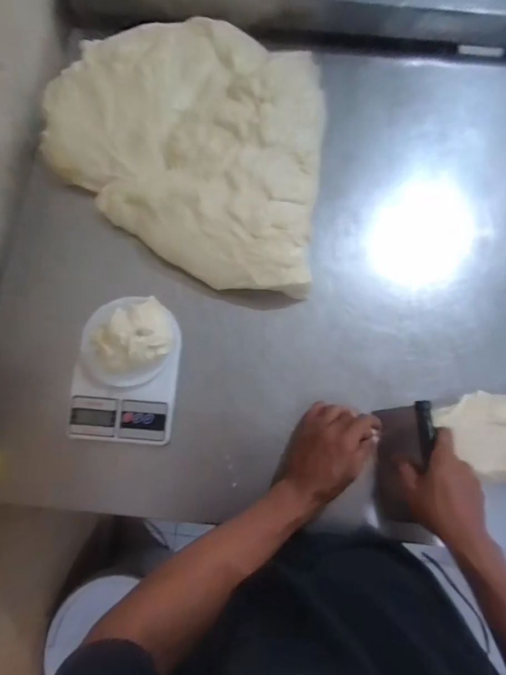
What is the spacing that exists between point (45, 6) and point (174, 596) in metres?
1.01

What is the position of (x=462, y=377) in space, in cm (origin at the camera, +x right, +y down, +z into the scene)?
(32.8, 6.2, 61.4)

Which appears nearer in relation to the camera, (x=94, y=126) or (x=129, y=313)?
(x=129, y=313)

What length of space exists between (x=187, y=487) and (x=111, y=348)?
222mm

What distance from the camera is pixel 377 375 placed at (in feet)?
2.00

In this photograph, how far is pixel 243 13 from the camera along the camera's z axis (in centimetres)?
78.4

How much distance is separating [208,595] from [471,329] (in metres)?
0.54

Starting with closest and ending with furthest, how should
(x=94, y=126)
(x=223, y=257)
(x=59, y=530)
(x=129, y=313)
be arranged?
(x=129, y=313) < (x=223, y=257) < (x=94, y=126) < (x=59, y=530)

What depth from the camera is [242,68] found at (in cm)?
67.2

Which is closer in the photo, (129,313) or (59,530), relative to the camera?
(129,313)

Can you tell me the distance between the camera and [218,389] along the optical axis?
1.978 ft

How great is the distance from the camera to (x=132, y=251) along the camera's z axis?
0.66 metres

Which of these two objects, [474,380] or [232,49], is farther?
[232,49]

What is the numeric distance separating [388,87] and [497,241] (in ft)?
1.24

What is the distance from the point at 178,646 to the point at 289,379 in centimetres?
36.6

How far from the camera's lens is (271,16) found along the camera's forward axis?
2.557ft

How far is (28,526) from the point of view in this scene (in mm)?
818

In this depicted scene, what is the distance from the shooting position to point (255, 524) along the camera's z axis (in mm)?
462

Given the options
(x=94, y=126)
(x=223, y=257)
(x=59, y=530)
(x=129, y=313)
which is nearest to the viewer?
(x=129, y=313)

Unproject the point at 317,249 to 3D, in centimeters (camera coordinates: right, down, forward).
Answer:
(11.1, -15.0, 67.1)

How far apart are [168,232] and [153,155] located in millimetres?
153

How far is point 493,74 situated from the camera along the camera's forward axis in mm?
808

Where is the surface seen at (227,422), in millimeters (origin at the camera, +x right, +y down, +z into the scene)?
(-38, 128, 591)
